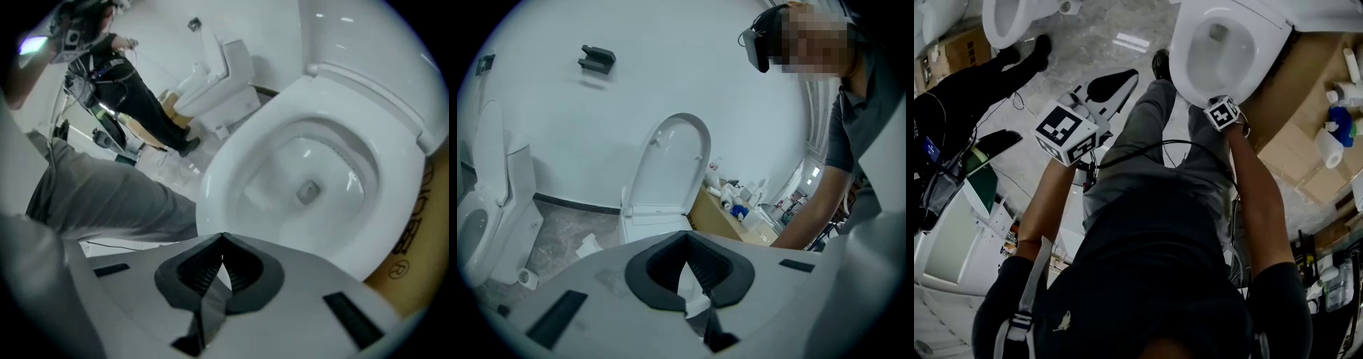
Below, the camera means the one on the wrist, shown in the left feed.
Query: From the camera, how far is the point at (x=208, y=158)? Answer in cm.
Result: 91 centimetres
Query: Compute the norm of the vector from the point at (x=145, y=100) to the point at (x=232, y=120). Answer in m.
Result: 0.75 metres
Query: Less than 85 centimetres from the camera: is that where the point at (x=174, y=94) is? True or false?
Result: false
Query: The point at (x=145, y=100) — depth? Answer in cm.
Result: 56 centimetres
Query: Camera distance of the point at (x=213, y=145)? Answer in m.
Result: 0.95 metres
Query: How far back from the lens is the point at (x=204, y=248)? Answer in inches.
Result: 3 inches
